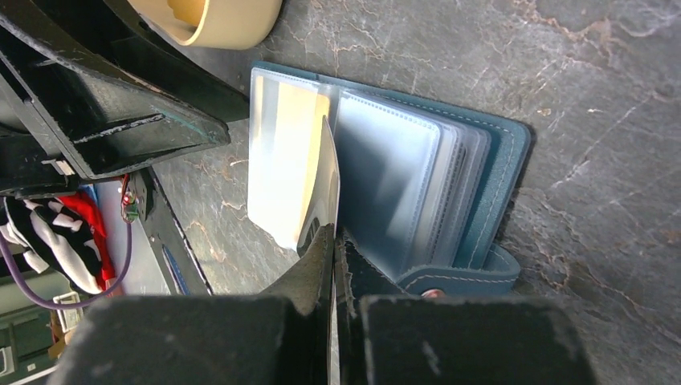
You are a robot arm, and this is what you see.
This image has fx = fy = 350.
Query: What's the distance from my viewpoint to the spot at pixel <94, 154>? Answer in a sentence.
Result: I'd estimate 192 millimetres.
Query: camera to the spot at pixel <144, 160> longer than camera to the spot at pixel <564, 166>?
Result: yes
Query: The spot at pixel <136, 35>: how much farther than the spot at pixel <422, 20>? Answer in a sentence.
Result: I'd say 76 millimetres.
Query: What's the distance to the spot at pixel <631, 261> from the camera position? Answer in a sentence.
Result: I'd say 93 millimetres.
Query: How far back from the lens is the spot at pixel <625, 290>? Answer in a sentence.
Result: The depth is 95 millimetres.
